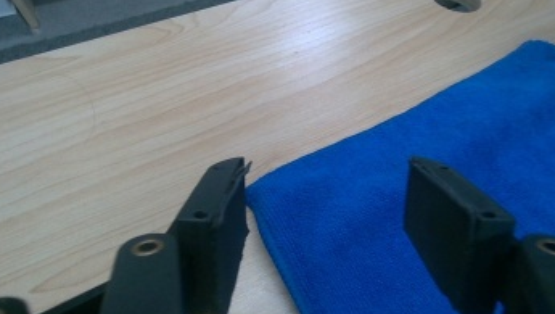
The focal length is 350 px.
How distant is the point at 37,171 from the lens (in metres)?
0.214

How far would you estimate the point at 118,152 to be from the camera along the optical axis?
22.3 cm

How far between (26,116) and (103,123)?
2.07 inches

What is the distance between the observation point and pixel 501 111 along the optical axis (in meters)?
0.238

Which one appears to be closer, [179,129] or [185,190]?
[185,190]

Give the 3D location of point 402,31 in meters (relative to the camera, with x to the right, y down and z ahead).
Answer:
(0.109, -0.109, 0.301)

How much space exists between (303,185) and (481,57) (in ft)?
0.668

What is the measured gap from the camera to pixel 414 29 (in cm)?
30.3

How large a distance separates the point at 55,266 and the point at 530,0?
44.8 centimetres

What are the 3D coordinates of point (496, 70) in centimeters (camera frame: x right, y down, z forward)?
(17.5, -6.9, 27.2)

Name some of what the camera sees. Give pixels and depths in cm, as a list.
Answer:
- cloth (465, 132): 22.8 cm

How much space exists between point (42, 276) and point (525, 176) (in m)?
0.285

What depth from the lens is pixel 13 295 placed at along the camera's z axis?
175 millimetres

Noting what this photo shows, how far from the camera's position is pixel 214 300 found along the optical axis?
0.242ft

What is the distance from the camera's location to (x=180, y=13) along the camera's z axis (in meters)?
1.275

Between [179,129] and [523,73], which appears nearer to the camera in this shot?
[179,129]

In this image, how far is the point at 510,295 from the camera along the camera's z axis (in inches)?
2.57
